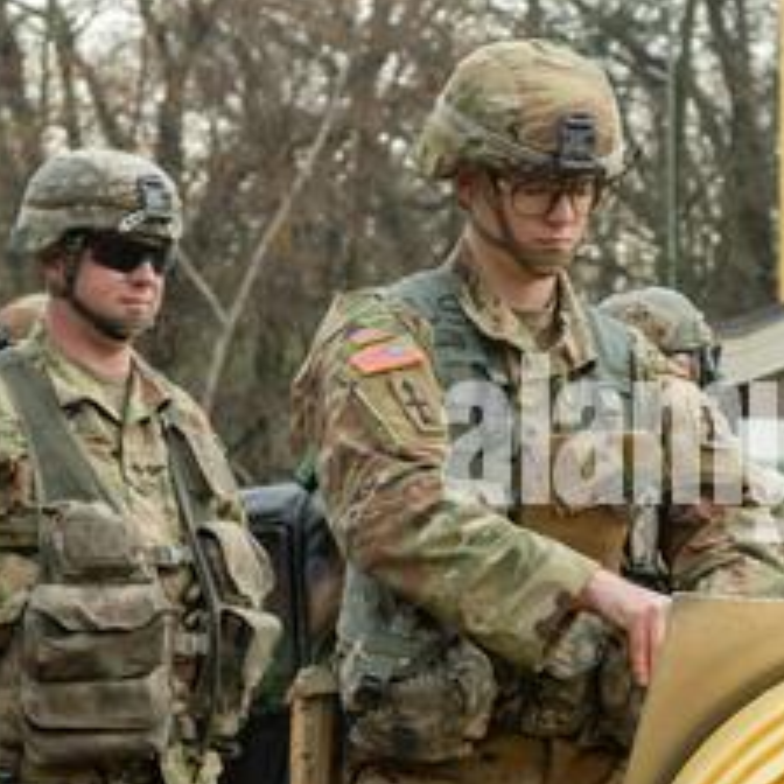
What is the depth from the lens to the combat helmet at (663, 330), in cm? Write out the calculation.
Edge pixels: (612, 294), (718, 378)
Actual size parallel to the image plane ≈ 36.5 cm
Size in the image = √((718 - 612)² + (378 - 294)²) = 135 px
Focal length ≈ 2950 px
Depth = focal length · actual size / size in the image = 2950 · 36.5 / 135 = 797.6 cm
